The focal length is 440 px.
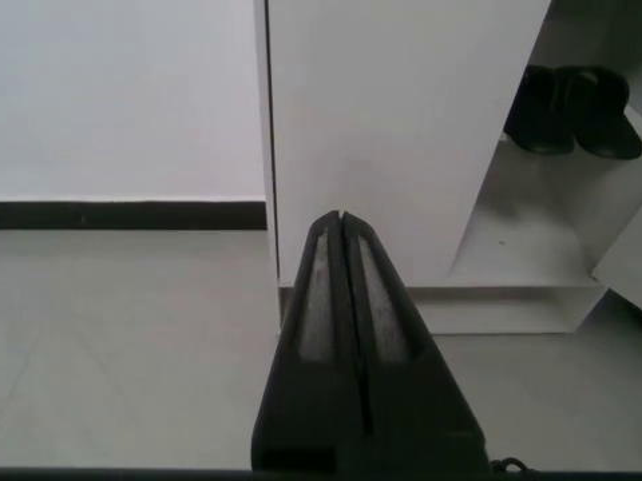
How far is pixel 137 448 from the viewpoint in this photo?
67.9cm

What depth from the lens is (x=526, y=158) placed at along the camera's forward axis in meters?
0.950

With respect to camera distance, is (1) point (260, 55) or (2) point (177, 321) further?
(2) point (177, 321)

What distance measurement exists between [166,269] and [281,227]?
0.432 metres

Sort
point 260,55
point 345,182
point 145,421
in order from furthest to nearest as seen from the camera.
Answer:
point 145,421
point 345,182
point 260,55

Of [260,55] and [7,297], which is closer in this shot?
[260,55]

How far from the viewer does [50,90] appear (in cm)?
77.6

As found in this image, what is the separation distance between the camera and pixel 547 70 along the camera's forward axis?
0.673 metres

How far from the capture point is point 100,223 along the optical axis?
0.980m

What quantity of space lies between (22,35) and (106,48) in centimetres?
13.5

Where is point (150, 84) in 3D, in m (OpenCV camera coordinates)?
(-0.307, -0.280, 0.780)

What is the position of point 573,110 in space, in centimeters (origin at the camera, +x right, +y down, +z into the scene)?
(36.6, -18.9, 64.9)

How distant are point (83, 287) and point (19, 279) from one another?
14.4cm

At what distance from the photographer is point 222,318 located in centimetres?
85.2

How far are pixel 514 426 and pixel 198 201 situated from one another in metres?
0.749

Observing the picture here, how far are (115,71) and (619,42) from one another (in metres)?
0.844

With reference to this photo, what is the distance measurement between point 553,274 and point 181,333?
2.233ft

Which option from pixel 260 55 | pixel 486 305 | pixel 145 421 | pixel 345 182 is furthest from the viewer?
pixel 486 305

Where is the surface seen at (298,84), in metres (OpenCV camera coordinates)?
(-0.024, -0.166, 0.467)

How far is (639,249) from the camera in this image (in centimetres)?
67.9

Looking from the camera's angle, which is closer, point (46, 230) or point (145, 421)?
point (145, 421)

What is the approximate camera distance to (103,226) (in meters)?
0.986

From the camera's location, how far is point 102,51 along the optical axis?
0.735 meters
